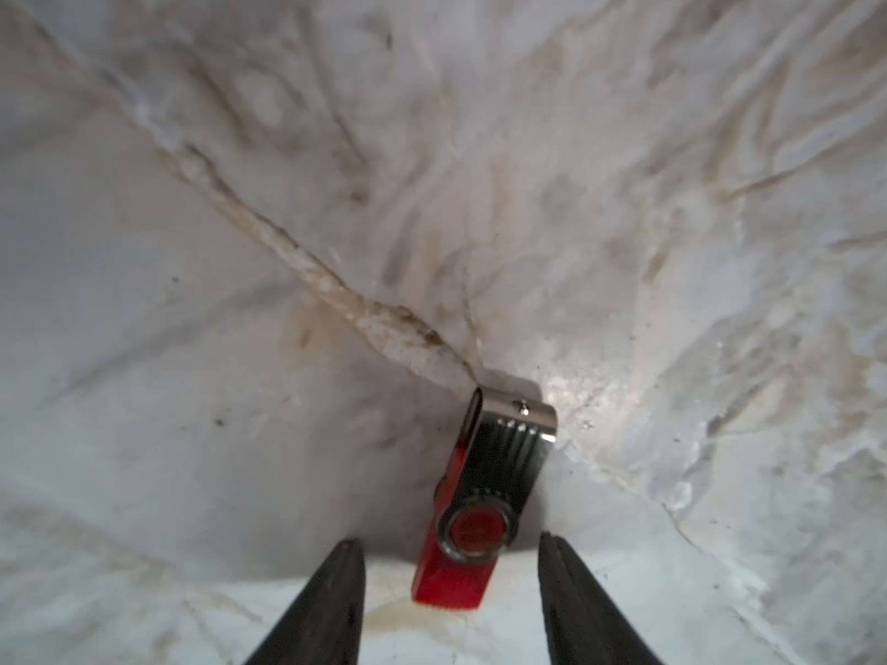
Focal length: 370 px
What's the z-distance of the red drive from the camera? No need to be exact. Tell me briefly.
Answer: The camera is 8cm from the red drive.
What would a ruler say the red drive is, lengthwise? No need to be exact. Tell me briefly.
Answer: 5cm.
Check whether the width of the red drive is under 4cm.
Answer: Yes.
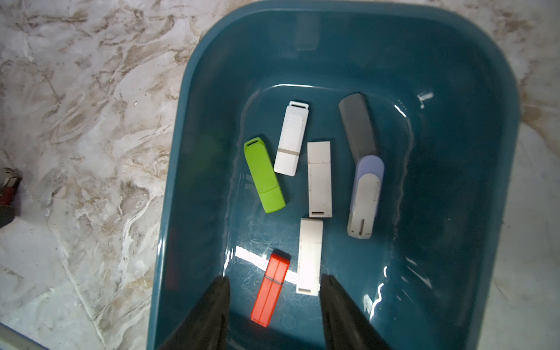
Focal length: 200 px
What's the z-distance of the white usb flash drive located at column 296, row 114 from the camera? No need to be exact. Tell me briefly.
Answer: The camera is 16cm from the white usb flash drive located at column 296, row 114.
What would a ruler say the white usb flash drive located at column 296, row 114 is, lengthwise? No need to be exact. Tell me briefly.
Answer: 6cm.
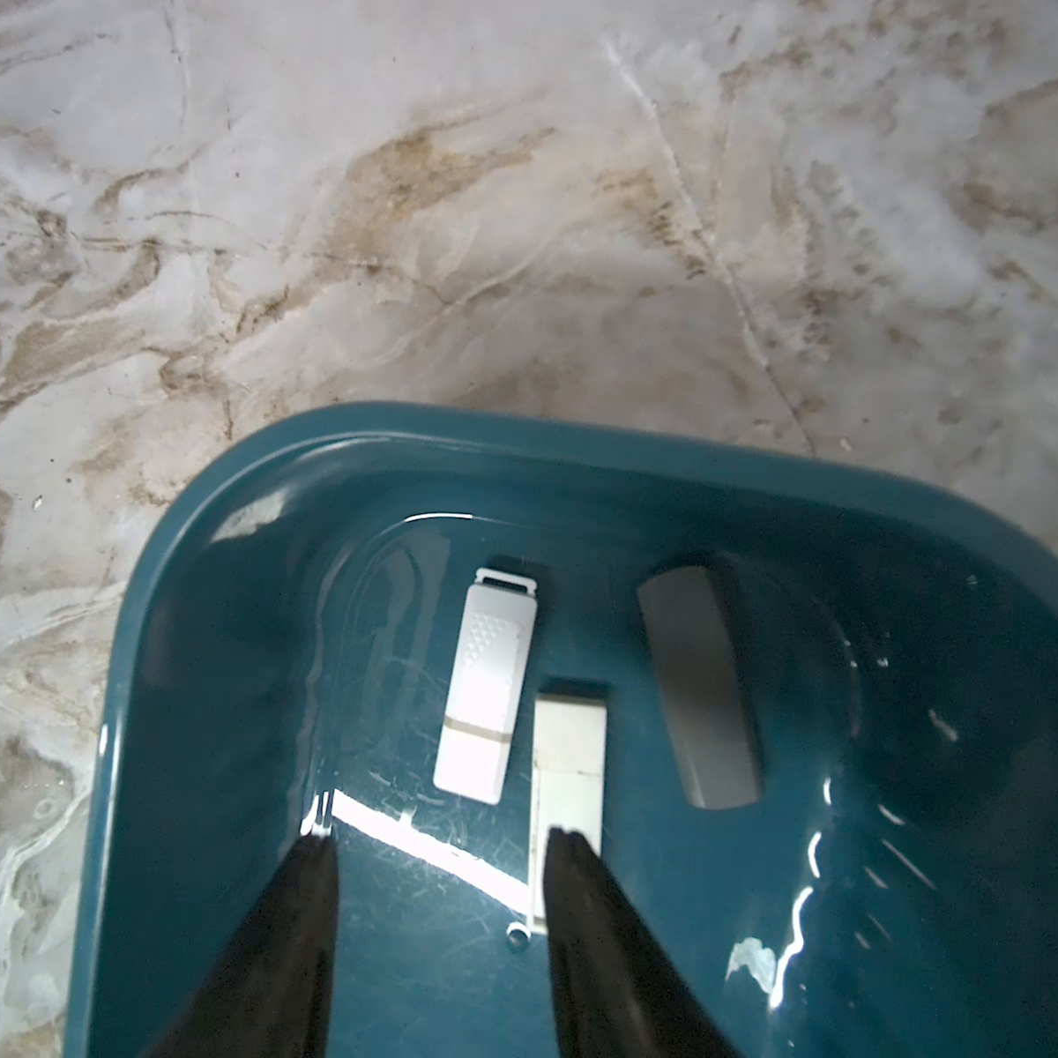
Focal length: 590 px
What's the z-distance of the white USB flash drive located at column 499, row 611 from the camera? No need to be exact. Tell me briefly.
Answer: The camera is 15cm from the white USB flash drive located at column 499, row 611.
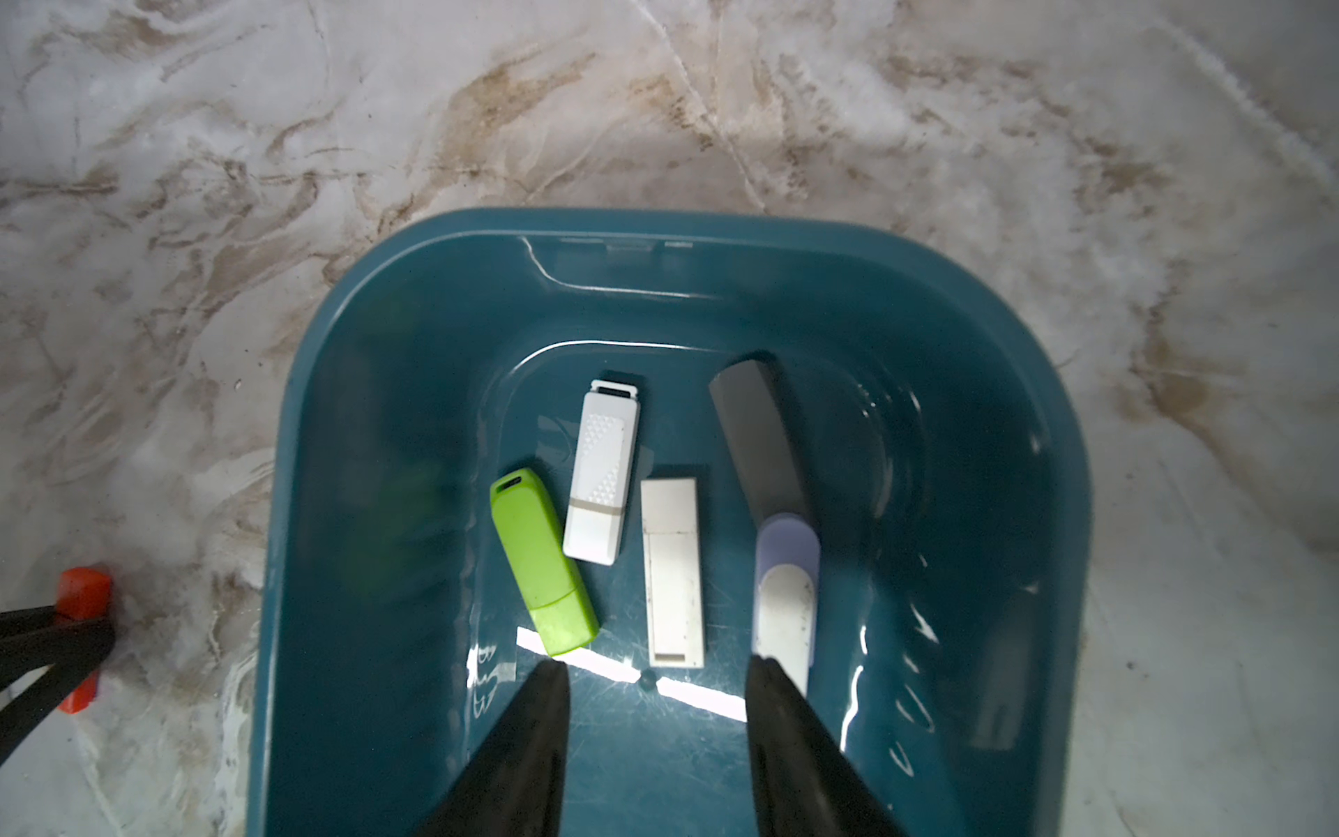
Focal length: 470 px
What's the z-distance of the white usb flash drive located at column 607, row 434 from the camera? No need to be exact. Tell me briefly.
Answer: The camera is 15cm from the white usb flash drive located at column 607, row 434.
